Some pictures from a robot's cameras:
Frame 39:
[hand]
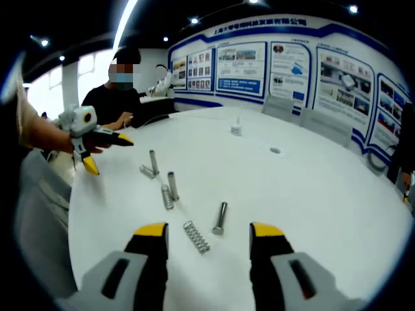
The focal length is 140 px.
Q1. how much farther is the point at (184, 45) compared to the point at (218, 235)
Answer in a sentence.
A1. Relative to the point at (218, 235), the point at (184, 45) is further back by 2.782 meters.

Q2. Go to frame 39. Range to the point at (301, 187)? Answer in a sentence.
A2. The point at (301, 187) lies at roughly 0.266 meters from the camera.

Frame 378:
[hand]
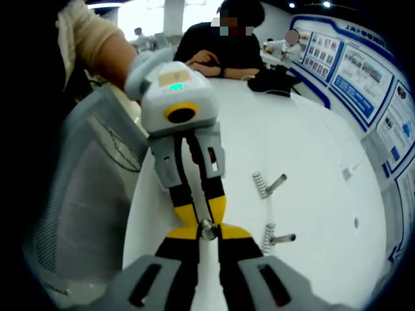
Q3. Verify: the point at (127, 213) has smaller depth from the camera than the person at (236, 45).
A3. Yep

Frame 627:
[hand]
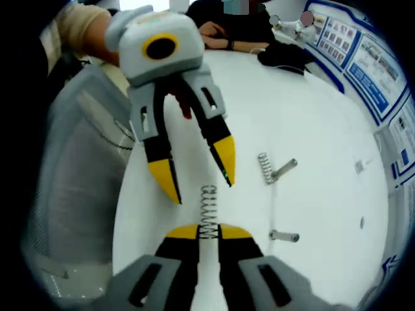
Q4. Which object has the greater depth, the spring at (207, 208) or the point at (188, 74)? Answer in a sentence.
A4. Between the point at (188, 74) and the spring at (207, 208), the one that lies farther from the camera is the spring at (207, 208).

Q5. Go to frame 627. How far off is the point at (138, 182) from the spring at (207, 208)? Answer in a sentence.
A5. The distance separating the spring at (207, 208) and the point at (138, 182) is roughly 0.114 meters.

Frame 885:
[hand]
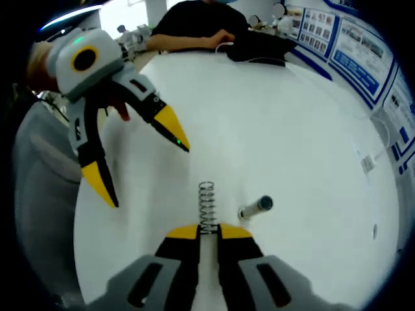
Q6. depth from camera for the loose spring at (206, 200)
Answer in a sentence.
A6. The camera's distance to the loose spring at (206, 200) comes out to 0.143 meters.

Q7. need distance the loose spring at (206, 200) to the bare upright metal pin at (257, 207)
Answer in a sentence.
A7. The direct distance between the loose spring at (206, 200) and the bare upright metal pin at (257, 207) works out to 0.062 meters.

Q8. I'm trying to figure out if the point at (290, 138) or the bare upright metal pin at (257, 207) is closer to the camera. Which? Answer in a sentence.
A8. Between the point at (290, 138) and the bare upright metal pin at (257, 207), the one that comes first in depth is the bare upright metal pin at (257, 207).

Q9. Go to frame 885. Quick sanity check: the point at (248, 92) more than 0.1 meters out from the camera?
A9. Yep

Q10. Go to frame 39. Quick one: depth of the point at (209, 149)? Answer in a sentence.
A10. Looking through the camera, the point at (209, 149) is about 0.409 meters away.

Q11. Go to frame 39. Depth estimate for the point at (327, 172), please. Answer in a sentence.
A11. In camera coordinates, the point at (327, 172) has a depth of 0.320 meters.

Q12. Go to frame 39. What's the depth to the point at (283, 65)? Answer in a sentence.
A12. From where the picture was taken, the point at (283, 65) is about 1.475 meters away.

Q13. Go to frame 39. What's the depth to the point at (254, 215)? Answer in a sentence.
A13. The point at (254, 215) is at a depth of 0.210 meters.

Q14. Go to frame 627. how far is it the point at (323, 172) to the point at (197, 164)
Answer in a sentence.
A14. In the real scene, the point at (323, 172) and the point at (197, 164) are separated by 0.268 meters, point to point.

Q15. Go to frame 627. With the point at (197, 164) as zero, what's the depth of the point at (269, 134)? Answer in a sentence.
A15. Behind the point at (197, 164), at a greater camera distance, sits the point at (269, 134), by 0.036 meters.

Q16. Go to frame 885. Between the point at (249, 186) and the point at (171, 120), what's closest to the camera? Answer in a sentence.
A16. For the point at (249, 186) versus the point at (171, 120), closer to the camera is the point at (171, 120).

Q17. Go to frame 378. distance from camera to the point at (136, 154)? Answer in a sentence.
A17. Measured from the camera, the point at (136, 154) is 0.266 meters away.

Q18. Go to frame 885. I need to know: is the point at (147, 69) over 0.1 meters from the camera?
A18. Yep

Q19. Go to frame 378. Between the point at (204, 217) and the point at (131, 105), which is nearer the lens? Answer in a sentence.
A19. Of the point at (131, 105) and the point at (204, 217), the one in front from the camera's view is the point at (204, 217).

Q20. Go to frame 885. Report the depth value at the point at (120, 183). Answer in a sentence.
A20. From the look of it, the point at (120, 183) is 0.149 meters from the camera.

